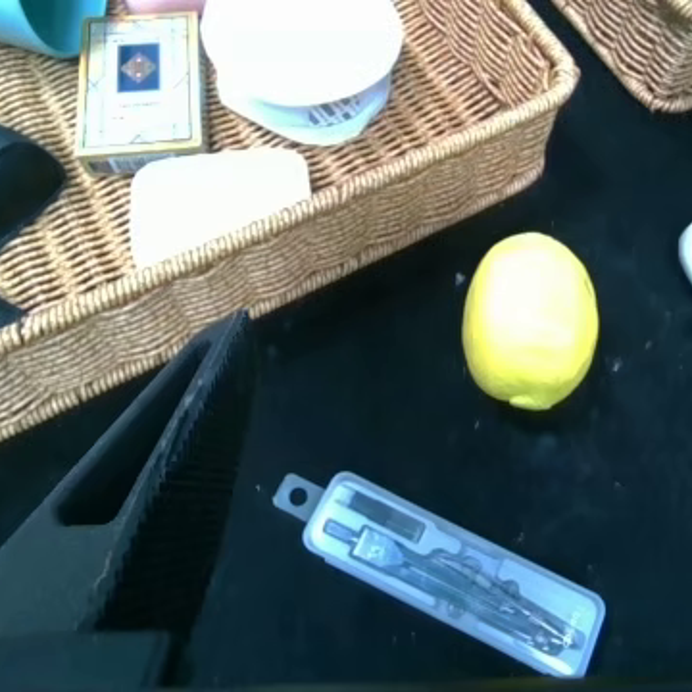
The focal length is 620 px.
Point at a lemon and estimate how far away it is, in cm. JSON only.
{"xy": [531, 300], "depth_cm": 26.1}
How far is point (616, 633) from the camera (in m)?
0.260
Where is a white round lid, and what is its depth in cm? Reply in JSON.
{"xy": [300, 50], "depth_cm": 32.3}
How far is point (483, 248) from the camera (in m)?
0.336
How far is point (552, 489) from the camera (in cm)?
28.4
